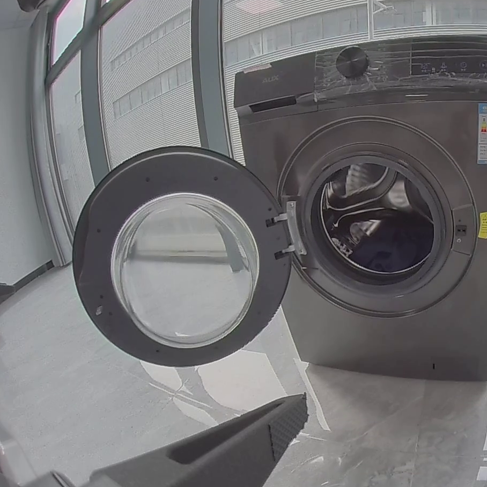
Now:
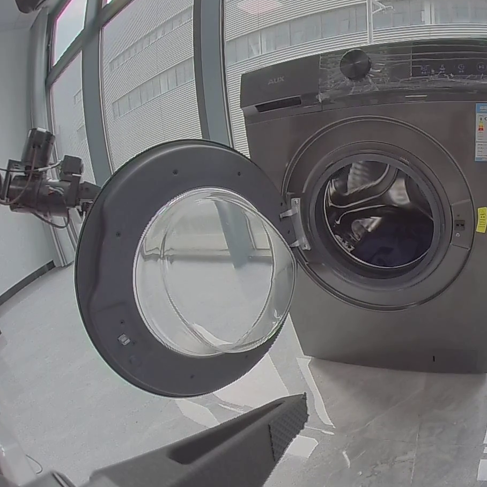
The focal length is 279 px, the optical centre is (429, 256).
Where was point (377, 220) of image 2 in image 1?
[376, 223]
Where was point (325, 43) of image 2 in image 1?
[325, 43]
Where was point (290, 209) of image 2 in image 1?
[285, 213]
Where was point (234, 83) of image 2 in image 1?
[231, 84]
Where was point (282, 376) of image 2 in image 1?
[280, 379]
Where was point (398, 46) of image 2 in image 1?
[397, 43]
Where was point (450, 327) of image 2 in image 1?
[451, 334]
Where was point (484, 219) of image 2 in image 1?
[486, 224]
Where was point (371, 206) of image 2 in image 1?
[370, 208]
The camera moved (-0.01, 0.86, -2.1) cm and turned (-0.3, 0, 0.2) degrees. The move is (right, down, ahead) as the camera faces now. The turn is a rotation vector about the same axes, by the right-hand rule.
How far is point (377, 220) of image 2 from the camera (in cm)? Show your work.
In image 1: (376, 223)
Lens distortion: small
Corrected for the turn = (376, 223) rotated by (0.3, 0, -0.2) degrees = (376, 222)
Shift in y = 222 - 220 = 2 px, too small to triangulate
Estimated depth ~ 67.5 cm
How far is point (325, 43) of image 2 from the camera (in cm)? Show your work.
In image 1: (325, 43)
Lens distortion: too large to triangulate
Estimated depth ~ 106.0 cm
